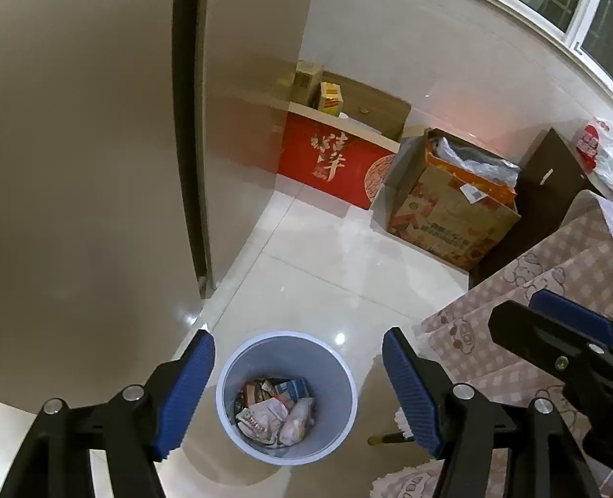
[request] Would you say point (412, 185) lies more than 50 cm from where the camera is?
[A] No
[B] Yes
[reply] [B]
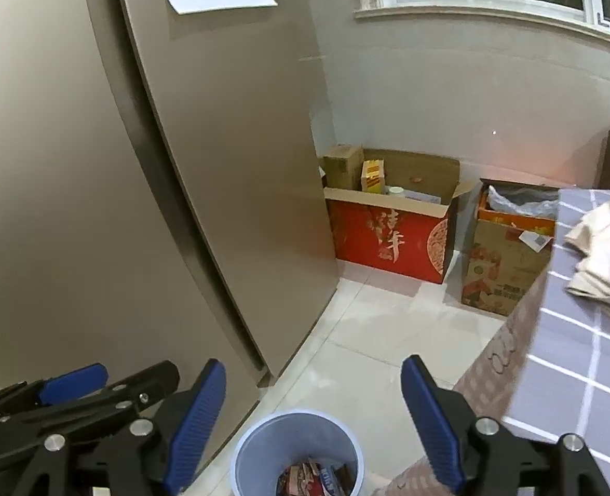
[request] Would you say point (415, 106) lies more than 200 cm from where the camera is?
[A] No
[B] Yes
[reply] [A]
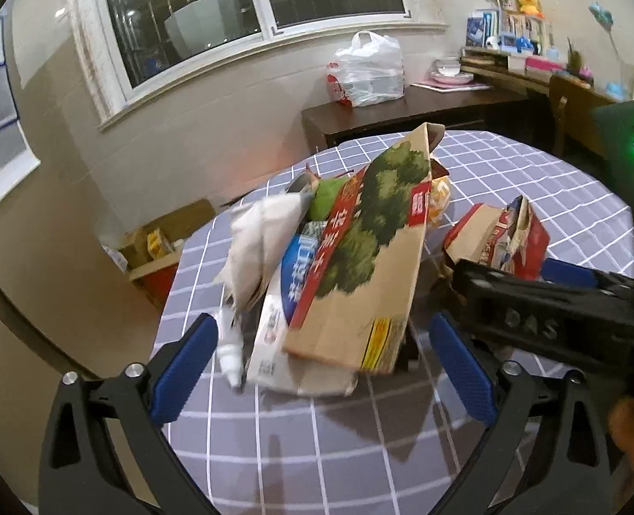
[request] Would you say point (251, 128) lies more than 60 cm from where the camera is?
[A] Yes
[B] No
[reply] [A]
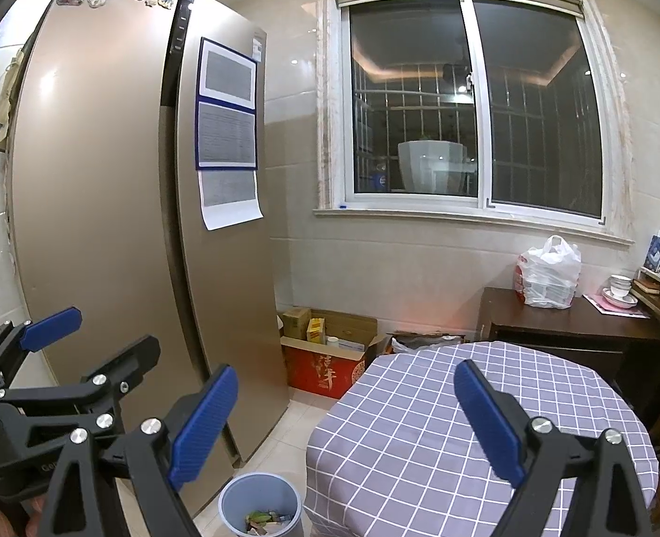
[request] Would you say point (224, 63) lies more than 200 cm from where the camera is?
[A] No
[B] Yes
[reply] [A]
